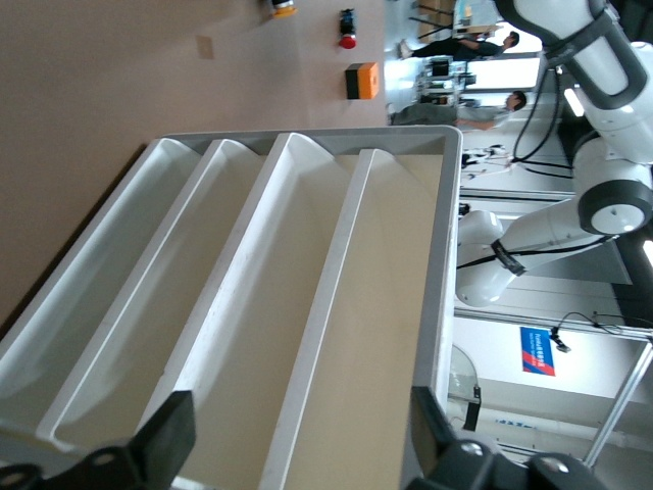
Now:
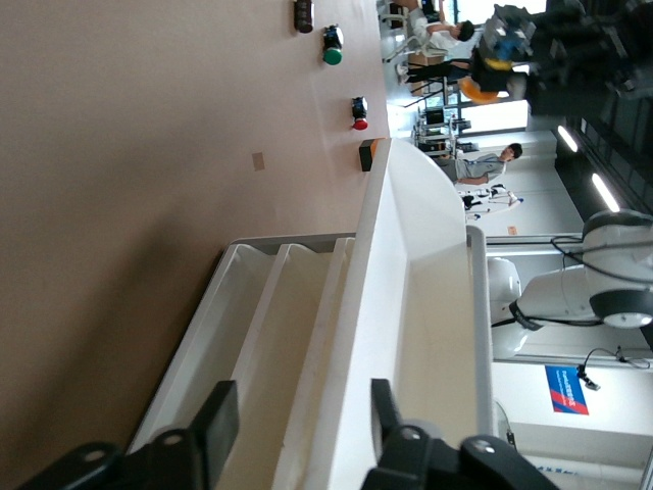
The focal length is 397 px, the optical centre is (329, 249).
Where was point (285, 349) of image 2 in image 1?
[203, 264]
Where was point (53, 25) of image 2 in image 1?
out of view
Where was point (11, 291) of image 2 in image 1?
out of view
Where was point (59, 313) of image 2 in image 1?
out of view
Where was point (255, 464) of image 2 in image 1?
[143, 395]
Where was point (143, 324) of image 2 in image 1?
[10, 214]
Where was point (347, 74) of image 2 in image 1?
out of view
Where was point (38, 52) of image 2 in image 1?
out of view
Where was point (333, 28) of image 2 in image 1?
out of view
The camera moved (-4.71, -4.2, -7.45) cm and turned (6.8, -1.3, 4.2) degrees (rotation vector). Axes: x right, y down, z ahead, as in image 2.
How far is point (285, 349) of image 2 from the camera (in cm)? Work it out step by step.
Same point in image 1: (203, 264)
Lens distortion: small
Without the rotation = (203, 264) rotated by (-6.8, 1.3, -4.2) degrees = (214, 320)
Disparity in x = 214 − 285 = -71 px
Pixels from centre = 214 − 329 = -115 px
Depth = (focal length × move right − pixels from centre × move ahead) / disparity = (397 × (-4.71) − (-115) × (-7.45)) / (-71) = (-1869.87 − 856.75) / (-71) = -2726.62 / (-71) = 38.4 cm
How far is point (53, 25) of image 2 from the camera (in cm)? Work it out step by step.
Same point in image 1: out of view, so can't triangulate
Estimated depth ≈ 27.7 cm
